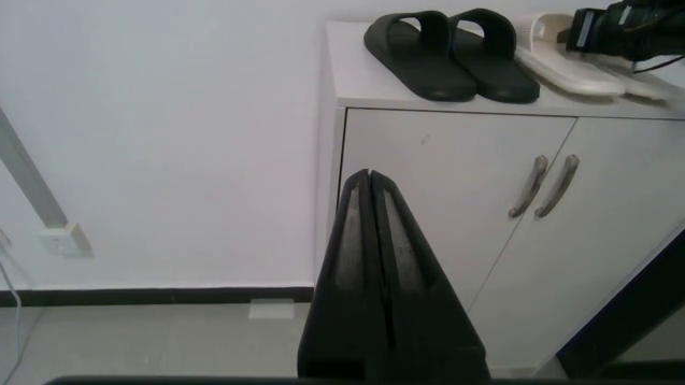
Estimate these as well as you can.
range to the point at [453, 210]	390 mm
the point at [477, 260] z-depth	454 mm
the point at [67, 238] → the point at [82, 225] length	32 mm
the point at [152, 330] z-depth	759 mm
